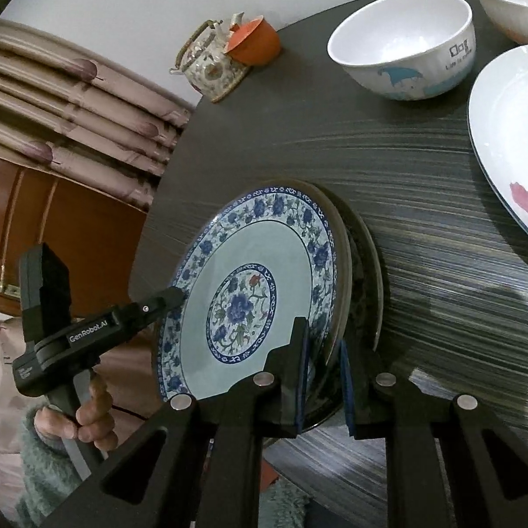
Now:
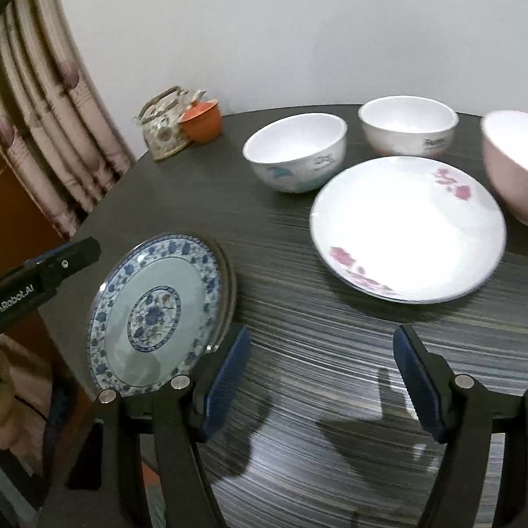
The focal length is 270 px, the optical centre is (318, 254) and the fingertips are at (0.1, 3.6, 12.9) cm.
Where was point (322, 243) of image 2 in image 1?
[494, 177]
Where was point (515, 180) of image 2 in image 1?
out of view
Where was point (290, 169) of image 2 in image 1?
[414, 68]
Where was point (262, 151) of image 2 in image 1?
[359, 50]
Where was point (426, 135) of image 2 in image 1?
out of view
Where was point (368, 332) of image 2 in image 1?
out of view
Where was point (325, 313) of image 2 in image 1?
[500, 287]
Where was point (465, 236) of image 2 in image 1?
out of view
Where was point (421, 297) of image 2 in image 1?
out of view
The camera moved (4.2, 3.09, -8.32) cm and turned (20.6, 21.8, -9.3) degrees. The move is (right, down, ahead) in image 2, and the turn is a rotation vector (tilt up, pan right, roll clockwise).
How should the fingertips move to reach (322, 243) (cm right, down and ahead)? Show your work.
Same point in image 1: (494, 177)
Lens distortion: too large to triangulate
Depth: about 22.8 cm
Right of the camera = (x - centre x) * depth / focal length = (322 - 318) * 22.8 / 270 = 0.3 cm
Down from the camera = (y - centre y) * depth / focal length = (243 - 254) * 22.8 / 270 = -0.9 cm
Offset = (right, down, depth) - fingertips = (0.3, -0.9, 22.8) - (0.1, 3.6, 12.9) = (0.2, -4.5, 9.9) cm
Would the fingertips close on that exact spot? no
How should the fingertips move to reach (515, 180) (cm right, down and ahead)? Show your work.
Same point in image 1: out of view, so can't triangulate
Depth: about 16.4 cm
Right of the camera: about 15.5 cm
Down from the camera: about -5.8 cm
Offset = (right, down, depth) - fingertips = (15.5, -5.8, 16.4) - (0.1, 3.6, 12.9) = (15.4, -9.4, 3.5) cm
Would the fingertips close on that exact spot? no
